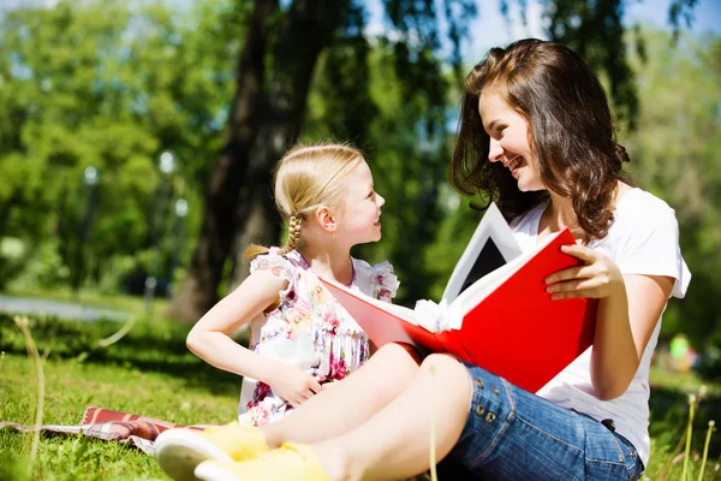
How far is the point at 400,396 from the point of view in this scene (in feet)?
5.90

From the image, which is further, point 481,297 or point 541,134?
point 541,134

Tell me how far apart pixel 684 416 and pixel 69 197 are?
29.7 m

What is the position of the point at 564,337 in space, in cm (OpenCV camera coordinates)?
(48, 23, 198)

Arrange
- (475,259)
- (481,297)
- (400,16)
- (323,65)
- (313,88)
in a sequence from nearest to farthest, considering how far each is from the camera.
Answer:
(481,297) → (475,259) → (400,16) → (323,65) → (313,88)

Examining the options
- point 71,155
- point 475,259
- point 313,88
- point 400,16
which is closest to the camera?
point 475,259

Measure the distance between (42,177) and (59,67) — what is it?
3977 mm

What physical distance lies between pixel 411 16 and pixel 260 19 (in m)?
2.58

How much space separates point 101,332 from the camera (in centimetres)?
748

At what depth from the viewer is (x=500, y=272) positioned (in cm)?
181

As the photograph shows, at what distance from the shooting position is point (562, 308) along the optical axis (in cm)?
191

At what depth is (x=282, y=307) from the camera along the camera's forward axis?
2.61m

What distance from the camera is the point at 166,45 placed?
29734mm

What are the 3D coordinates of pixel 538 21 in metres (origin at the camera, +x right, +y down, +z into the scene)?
(1.80, -2.22, 8.48)

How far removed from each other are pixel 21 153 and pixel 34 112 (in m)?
1.72

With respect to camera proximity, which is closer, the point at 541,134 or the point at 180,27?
the point at 541,134

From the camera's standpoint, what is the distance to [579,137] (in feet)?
8.00

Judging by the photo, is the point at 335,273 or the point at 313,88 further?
the point at 313,88

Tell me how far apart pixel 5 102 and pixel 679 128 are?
22419 millimetres

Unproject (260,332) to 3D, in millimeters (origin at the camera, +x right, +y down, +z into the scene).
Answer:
(-319, 292, 2664)

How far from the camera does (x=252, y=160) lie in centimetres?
930

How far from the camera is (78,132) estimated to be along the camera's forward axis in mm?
28141

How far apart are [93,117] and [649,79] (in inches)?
724
